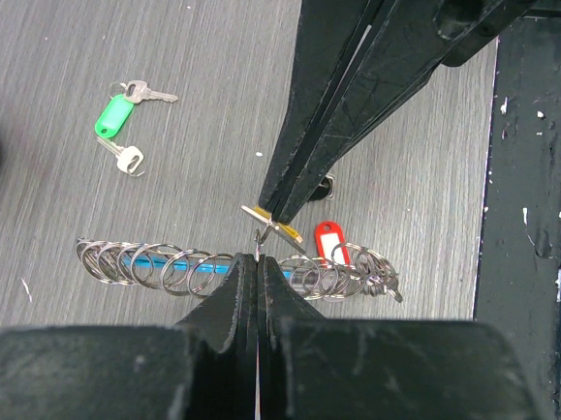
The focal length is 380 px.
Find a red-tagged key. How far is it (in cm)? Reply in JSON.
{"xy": [328, 233], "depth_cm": 31.4}
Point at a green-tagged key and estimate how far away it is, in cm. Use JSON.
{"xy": [113, 117], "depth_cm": 35.5}
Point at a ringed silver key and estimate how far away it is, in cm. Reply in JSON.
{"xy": [138, 90], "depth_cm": 36.2}
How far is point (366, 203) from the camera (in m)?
0.317
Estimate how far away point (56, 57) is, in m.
0.383
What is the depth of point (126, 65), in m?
0.372
